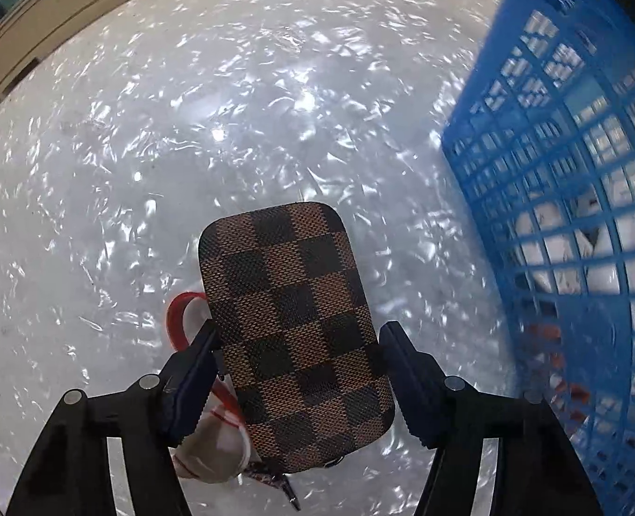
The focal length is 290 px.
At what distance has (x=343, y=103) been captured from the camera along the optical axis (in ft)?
0.438

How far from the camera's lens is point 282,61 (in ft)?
0.448

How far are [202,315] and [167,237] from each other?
0.041m

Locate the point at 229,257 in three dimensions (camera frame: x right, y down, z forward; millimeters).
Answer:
(-30, 0, 95)

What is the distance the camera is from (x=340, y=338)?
98 mm

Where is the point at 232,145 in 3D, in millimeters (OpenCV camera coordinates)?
(-41, -55, 129)

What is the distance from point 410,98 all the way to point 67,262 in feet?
0.710

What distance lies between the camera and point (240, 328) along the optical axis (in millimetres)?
90

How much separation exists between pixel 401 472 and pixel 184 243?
0.156m

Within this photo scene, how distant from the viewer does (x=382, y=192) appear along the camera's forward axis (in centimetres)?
12.8

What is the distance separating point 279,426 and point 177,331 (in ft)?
0.204

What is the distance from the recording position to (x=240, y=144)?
129mm

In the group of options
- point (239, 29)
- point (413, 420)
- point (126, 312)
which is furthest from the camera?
point (239, 29)

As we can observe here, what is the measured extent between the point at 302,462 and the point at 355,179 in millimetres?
120

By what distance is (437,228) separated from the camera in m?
0.127

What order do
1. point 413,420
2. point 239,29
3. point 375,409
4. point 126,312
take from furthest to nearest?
point 239,29, point 126,312, point 375,409, point 413,420

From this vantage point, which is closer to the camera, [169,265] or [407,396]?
[407,396]

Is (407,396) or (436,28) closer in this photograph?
(407,396)

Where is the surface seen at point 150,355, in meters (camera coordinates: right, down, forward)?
(-0.080, 0.048, 0.116)

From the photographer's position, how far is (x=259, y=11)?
5.62 inches

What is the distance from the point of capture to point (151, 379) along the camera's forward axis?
7.0 cm

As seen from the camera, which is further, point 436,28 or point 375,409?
point 436,28

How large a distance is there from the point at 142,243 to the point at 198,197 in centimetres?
3.7
